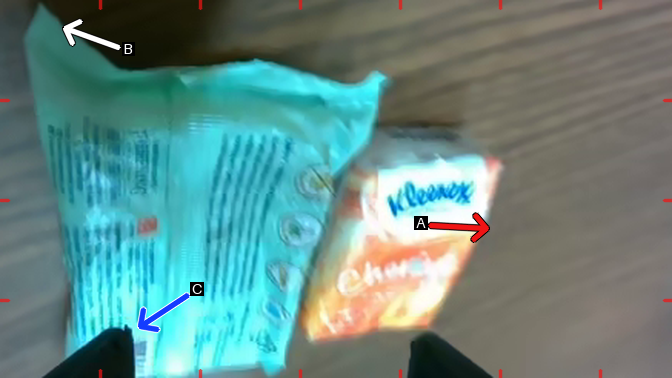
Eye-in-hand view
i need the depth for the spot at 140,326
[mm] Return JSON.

{"value_mm": 136}

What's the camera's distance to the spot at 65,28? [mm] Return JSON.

{"value_mm": 110}

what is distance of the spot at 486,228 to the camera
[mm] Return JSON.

{"value_mm": 221}

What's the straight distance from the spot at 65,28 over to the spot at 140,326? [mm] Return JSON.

{"value_mm": 82}

